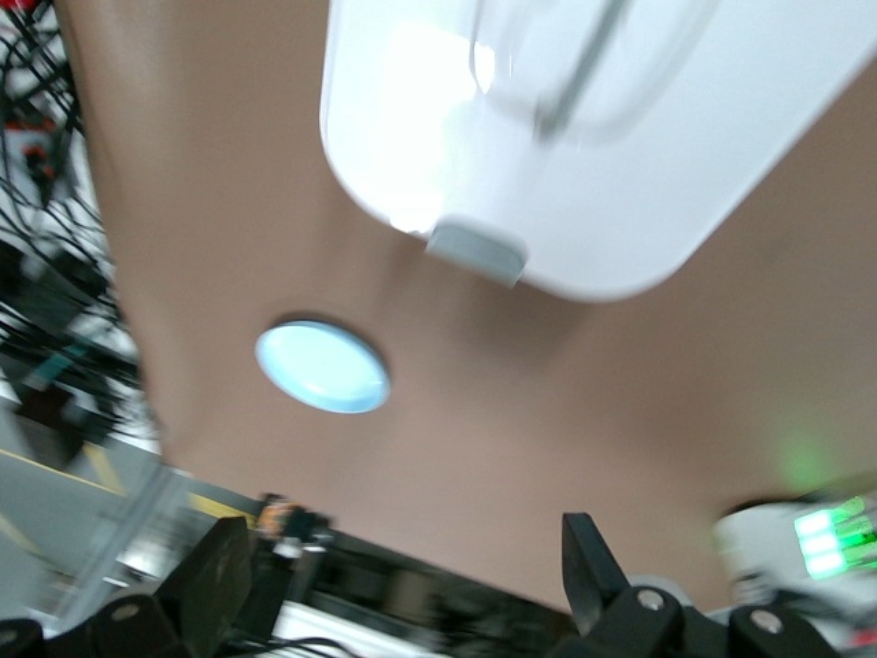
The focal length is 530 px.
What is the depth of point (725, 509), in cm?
77.3
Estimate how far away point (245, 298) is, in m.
0.696
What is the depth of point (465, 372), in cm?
69.3
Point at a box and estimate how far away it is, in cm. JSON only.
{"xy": [644, 165], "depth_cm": 28.3}
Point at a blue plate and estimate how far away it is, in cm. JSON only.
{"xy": [322, 365], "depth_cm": 75.9}
